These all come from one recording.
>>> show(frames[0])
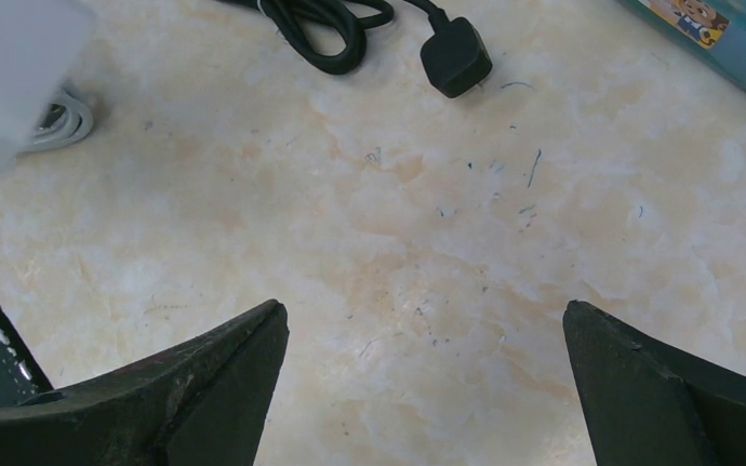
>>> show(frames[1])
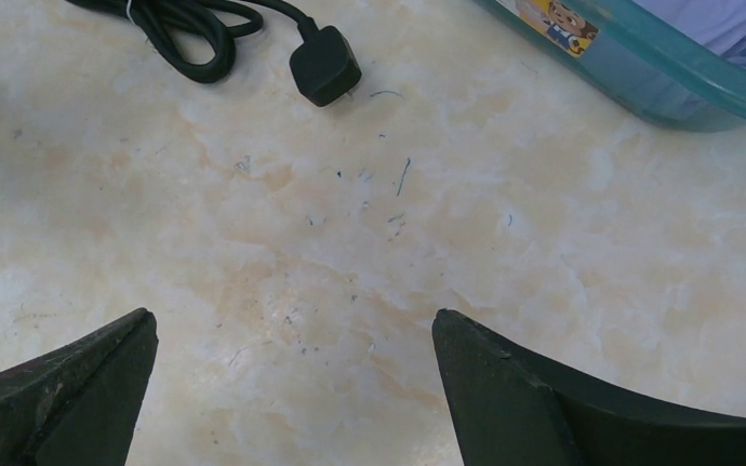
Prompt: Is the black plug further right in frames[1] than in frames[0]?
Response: no

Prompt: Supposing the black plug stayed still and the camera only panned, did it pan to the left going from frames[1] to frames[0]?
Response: yes

